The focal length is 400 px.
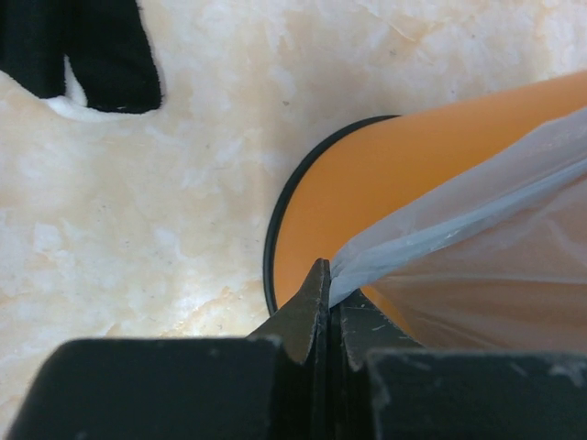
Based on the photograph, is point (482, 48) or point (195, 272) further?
point (482, 48)

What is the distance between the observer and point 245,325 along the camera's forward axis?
288mm

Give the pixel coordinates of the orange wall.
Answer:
(368, 192)

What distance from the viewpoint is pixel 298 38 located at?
284 mm

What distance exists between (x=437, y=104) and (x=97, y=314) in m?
0.299

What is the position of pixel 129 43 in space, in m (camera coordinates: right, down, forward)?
(-0.096, -0.104, 0.242)

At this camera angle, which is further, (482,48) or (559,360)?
(482,48)

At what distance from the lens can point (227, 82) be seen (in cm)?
27.1

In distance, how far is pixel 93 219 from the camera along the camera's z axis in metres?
0.252

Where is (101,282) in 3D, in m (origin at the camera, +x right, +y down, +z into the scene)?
(-0.118, 0.039, 0.257)

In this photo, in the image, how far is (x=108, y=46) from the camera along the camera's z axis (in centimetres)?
23.5

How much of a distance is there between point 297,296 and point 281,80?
0.210 m

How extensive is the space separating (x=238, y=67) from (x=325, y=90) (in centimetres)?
6.4

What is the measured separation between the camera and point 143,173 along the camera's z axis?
25.9 centimetres

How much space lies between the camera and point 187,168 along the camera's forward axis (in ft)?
0.878

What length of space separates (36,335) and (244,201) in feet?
0.482

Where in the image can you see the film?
[522,183]

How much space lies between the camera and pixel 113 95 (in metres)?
0.237

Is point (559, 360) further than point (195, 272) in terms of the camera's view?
No
